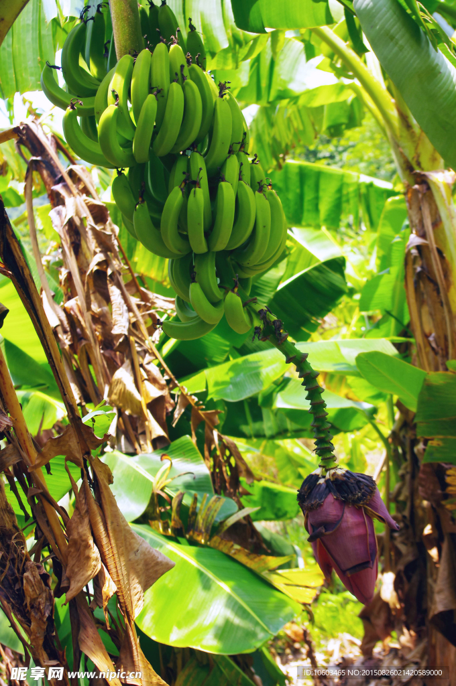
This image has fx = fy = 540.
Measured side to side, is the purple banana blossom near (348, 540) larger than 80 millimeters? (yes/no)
Yes
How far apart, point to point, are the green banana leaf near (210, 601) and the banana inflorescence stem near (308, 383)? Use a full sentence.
The distance separating the green banana leaf near (210, 601) and the banana inflorescence stem near (308, 383) is roughly 706 millimeters.
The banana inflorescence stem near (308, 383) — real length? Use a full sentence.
End to end, the banana inflorescence stem near (308, 383) spans about 295 millimeters.
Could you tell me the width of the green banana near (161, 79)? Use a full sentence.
The span of the green banana near (161, 79) from edge to edge is 34 millimeters.
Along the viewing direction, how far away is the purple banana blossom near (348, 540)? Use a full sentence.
Relative to the camera, the purple banana blossom near (348, 540) sits at a depth of 888 millimeters.
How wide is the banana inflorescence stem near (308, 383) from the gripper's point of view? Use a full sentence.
From the image, the width of the banana inflorescence stem near (308, 383) is estimated at 31 millimeters.
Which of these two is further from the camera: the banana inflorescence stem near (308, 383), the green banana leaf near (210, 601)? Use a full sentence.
Between the green banana leaf near (210, 601) and the banana inflorescence stem near (308, 383), the one that lies farther from the camera is the green banana leaf.
